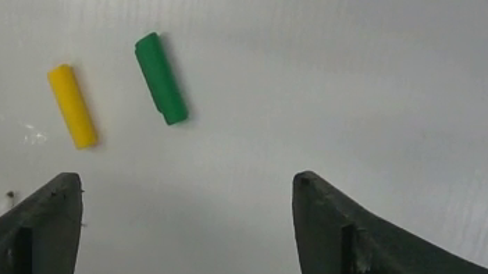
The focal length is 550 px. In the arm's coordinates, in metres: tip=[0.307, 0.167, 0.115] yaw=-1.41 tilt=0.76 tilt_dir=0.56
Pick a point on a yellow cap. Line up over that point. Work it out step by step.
Yellow cap: at (72, 107)
Spot straight below the gripper: (268, 116)
Gap right in the image ~ -0.095 m
Gap up in the image ~ -0.001 m
Image right, in the arm's axes = (cos(yaw), sin(yaw)) = (cos(-1.41), sin(-1.41)) = (0.160, -0.987)
Image up, in the arm's axes = (-sin(yaw), cos(yaw)) = (0.987, 0.160)
Move = gap right * image right + gap up * image up = -0.095 * (0.160, -0.987) + (-0.001) * (0.987, 0.160) = (-0.016, 0.094) m
Target = tip + move = (0.307, 0.167) + (-0.016, 0.094) = (0.291, 0.261) m
Distance to move = sqrt((-0.016)**2 + 0.094**2) = 0.095 m
Lined up before the move (within 0.02 m)? 0.095 >= 0.02, so no
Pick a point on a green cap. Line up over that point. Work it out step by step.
Green cap: at (160, 78)
Spot straight below the gripper: (268, 116)
Gap right in the image ~ -0.048 m
Gap up in the image ~ 0.016 m
Image right, in the arm's axes = (cos(yaw), sin(yaw)) = (cos(-1.41), sin(-1.41)) = (0.160, -0.987)
Image up, in the arm's axes = (-sin(yaw), cos(yaw)) = (0.987, 0.160)
Move = gap right * image right + gap up * image up = -0.048 * (0.160, -0.987) + 0.016 * (0.987, 0.160) = (0.008, 0.050) m
Target = tip + move = (0.307, 0.167) + (0.008, 0.050) = (0.315, 0.217) m
Distance to move = sqrt(0.008**2 + 0.050**2) = 0.051 m
Lined up before the move (within 0.02 m)? 0.051 >= 0.02, so no
